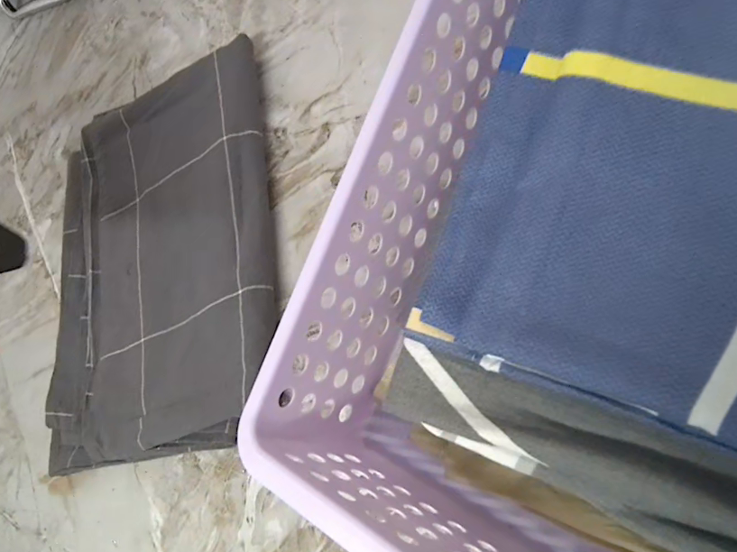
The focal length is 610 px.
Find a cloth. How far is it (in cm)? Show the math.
Pixel: (170, 308)
Endpoints: (152, 457), (190, 66)
Size in pixels = √((190 − 152)² + (457 − 66)²) = 393 px
Actual size ≈ 26.1 cm
Depth = focal length × actual size / size in pixels = 610 × 26.1 / 393 = 40.5 cm
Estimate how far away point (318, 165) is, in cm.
36.7
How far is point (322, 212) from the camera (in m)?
0.359
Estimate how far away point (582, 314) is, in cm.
20.6
